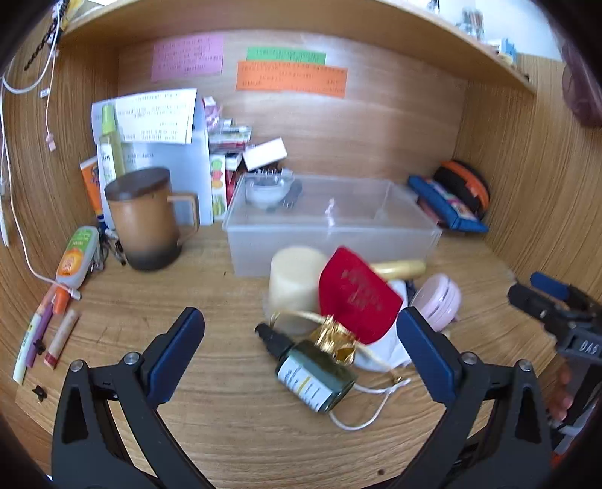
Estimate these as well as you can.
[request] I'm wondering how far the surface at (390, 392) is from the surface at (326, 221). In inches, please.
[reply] around 11.4 in
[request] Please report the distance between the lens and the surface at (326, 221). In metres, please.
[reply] around 0.395 m
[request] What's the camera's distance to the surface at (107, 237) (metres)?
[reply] around 0.287 m
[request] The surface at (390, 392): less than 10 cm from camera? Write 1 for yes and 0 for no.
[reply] 0
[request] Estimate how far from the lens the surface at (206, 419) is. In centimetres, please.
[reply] around 13.2 cm
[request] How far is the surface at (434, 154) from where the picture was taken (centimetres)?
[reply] around 47.2 cm
